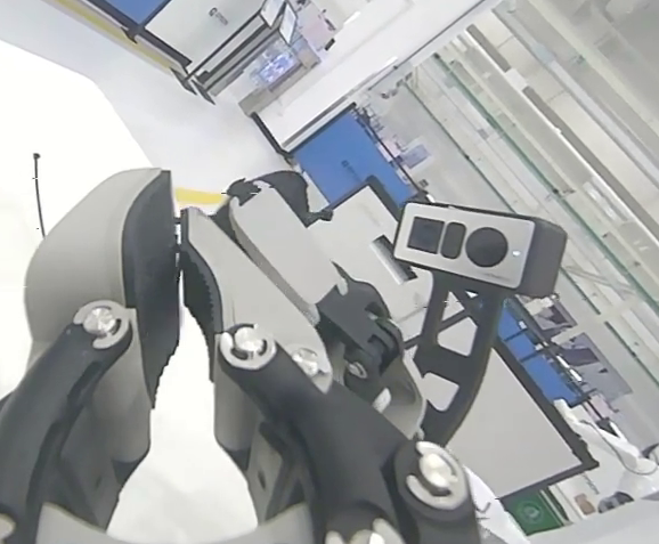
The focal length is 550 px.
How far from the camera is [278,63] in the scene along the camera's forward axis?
3820 mm

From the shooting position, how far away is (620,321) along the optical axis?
5098mm

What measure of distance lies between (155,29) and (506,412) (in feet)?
9.71

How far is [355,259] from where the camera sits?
3.262 ft

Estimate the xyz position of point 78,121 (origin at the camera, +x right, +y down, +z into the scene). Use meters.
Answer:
(-0.295, -0.179, 0.559)

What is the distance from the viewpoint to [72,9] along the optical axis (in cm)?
229.7

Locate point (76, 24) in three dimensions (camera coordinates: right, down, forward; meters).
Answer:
(-1.211, -1.226, 2.238)

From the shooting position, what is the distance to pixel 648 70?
4408 millimetres

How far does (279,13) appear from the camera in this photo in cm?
347.9

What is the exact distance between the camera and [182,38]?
10.661 feet

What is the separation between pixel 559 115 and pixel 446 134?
87.2cm

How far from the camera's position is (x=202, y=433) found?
460 millimetres

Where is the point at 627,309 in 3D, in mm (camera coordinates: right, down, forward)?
(2288, 251, 5093)

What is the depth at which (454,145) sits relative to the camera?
16.237 ft

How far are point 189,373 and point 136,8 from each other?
9.638 ft

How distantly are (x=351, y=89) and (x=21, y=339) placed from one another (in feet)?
10.58

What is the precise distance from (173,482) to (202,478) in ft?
0.13
